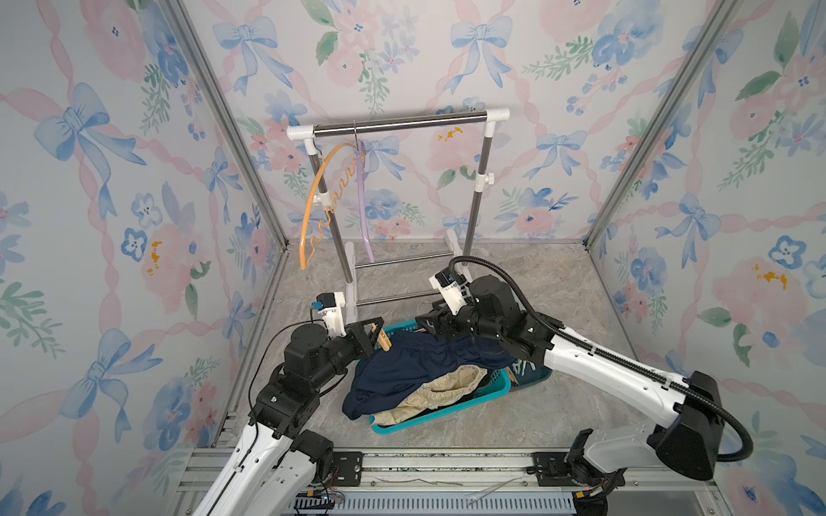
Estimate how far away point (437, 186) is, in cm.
109.6
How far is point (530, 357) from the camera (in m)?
0.55
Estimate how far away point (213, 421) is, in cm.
86.5
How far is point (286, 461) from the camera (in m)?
0.62
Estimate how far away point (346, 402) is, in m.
0.75
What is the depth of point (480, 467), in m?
0.78
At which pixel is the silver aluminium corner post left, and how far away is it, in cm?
(249, 165), 98.9 cm
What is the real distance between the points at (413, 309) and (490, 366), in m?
0.34
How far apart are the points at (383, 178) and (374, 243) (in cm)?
26.7
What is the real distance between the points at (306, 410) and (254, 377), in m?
0.12
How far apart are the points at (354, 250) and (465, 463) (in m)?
0.77
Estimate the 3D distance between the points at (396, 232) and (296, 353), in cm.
80.6
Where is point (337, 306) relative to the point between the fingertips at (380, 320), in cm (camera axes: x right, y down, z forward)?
-7.6, -3.7, -7.3
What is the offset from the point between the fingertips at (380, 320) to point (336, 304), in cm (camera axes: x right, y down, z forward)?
-7.9, -4.1, -7.3
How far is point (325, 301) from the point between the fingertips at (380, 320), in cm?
13.6
